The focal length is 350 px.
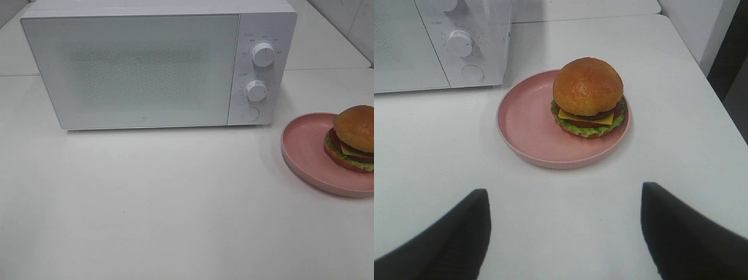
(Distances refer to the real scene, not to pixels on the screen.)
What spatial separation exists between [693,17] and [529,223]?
49.0cm

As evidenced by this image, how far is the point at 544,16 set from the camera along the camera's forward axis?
67.9 centimetres

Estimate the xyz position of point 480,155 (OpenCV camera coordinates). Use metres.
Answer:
(-0.102, 0.016, 0.455)

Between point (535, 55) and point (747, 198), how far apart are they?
1.271 ft

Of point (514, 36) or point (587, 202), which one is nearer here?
point (587, 202)

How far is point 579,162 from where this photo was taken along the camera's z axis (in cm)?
42.1

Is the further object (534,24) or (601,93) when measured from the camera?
(534,24)

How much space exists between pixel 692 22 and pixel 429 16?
1.511ft

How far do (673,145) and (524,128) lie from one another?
19.9 centimetres

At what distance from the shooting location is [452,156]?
45.5 centimetres

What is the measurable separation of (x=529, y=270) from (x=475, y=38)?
0.300m

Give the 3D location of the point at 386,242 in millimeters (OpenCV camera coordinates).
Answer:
(-189, 109, 387)

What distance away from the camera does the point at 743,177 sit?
428mm

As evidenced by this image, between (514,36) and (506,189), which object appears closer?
(506,189)

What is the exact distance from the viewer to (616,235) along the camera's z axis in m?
0.383

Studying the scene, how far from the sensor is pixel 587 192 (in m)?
0.417

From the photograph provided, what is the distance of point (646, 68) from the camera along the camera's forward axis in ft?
1.841

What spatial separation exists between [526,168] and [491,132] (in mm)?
80

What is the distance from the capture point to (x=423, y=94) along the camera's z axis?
52.7cm

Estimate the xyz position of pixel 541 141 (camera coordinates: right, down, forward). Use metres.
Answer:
(-0.025, -0.001, 0.469)

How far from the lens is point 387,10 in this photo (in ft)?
1.413
